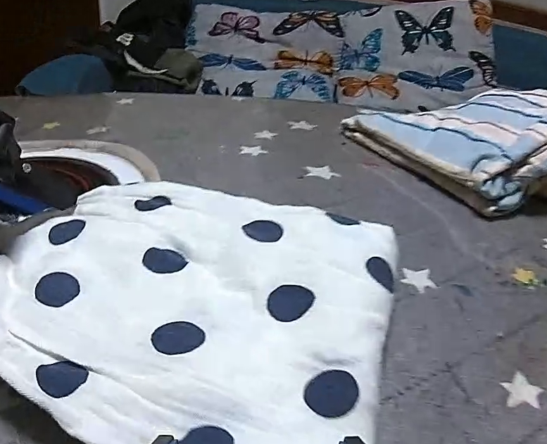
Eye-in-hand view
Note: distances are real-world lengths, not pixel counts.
**How far from point [243, 53] is point [295, 253]?**
About 70 inches apart.

**Taking point [522, 266] as the closer one, how much farther is point [96, 9]?**
It's 75 inches deeper.

**How far off is point [243, 53] from whoever took this picture?**
About 74 inches.

**Nearer to camera: point [236, 106], or point [295, 253]?**
It's point [295, 253].

**Given point [204, 112] and point [381, 399], return the one farther from the camera.**
Point [204, 112], I'd say.

